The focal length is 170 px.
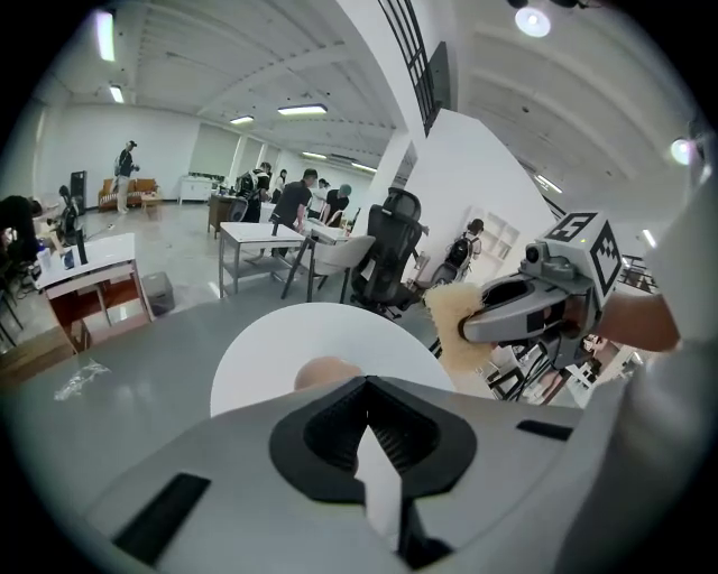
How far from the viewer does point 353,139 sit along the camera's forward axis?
3370 mm

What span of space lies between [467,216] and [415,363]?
3218 millimetres

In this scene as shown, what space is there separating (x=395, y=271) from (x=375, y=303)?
315mm

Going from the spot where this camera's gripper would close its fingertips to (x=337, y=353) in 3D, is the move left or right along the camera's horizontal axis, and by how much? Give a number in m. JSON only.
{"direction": "left", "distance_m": 0.061}

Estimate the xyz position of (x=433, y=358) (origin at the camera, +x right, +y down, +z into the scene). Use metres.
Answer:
(0.199, 0.197, 0.428)

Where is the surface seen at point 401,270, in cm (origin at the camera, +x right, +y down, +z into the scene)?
(26.6, -11.1, 111.9)

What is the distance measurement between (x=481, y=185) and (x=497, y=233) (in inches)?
36.67

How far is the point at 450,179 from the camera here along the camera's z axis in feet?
8.656

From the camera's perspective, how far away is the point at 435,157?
104.55 inches

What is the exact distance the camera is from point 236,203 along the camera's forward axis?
2285 millimetres

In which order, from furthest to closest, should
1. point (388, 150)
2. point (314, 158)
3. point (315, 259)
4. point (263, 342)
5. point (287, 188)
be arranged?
point (314, 158) → point (388, 150) → point (287, 188) → point (315, 259) → point (263, 342)

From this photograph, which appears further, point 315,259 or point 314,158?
point 314,158

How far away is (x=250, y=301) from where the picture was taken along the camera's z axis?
1.257 m

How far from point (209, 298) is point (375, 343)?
1.886 metres

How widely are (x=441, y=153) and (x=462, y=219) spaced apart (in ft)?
4.595

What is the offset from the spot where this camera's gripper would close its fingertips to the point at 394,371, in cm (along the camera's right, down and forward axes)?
(6.5, 13.5, 24.0)

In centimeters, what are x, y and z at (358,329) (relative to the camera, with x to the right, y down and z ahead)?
(-0.8, 11.1, 44.1)

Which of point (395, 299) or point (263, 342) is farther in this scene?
point (395, 299)

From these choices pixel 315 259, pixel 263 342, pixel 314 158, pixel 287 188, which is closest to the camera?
pixel 263 342

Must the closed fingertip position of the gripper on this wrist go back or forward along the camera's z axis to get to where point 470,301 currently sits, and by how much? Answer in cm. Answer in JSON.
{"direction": "forward", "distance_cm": 3.4}

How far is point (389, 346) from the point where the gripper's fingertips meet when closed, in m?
0.332

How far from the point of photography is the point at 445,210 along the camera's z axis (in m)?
2.789

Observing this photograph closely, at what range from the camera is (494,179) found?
227.9 centimetres

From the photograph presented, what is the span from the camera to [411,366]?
380mm

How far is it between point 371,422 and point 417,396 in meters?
0.047

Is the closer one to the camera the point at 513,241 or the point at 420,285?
the point at 420,285

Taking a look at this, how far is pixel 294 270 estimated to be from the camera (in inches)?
49.67
